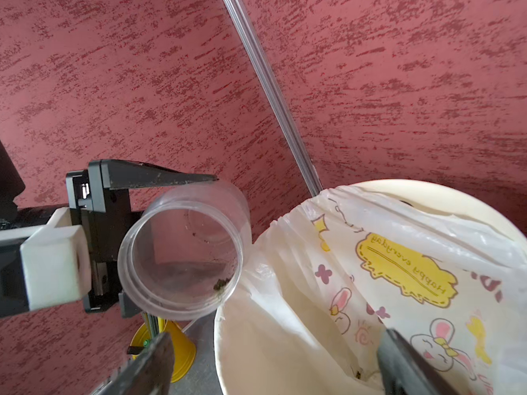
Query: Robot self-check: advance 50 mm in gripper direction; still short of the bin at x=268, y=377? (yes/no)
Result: Yes.
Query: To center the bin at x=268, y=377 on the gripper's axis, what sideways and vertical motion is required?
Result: Left 6 mm / down 174 mm.
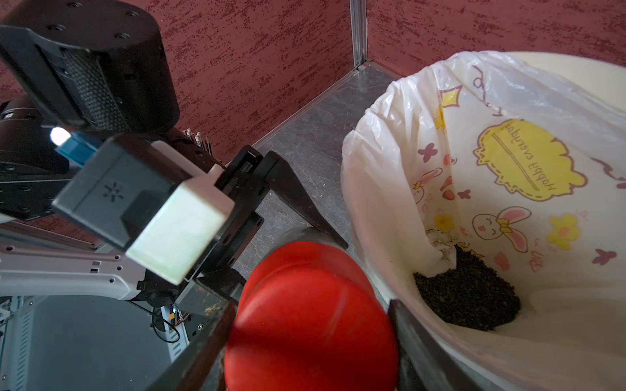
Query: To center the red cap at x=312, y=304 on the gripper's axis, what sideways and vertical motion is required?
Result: Right 1 mm / up 23 mm.
